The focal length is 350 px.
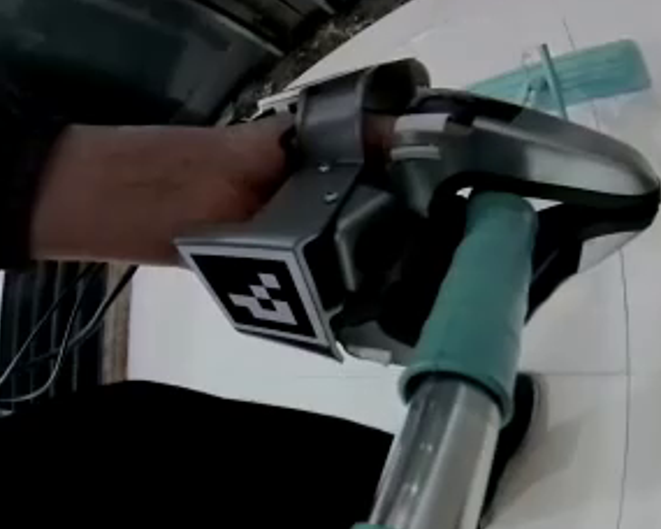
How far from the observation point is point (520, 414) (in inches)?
16.48

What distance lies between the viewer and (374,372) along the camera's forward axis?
651 millimetres

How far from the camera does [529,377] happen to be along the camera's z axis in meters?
0.44

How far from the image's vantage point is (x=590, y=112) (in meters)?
0.47

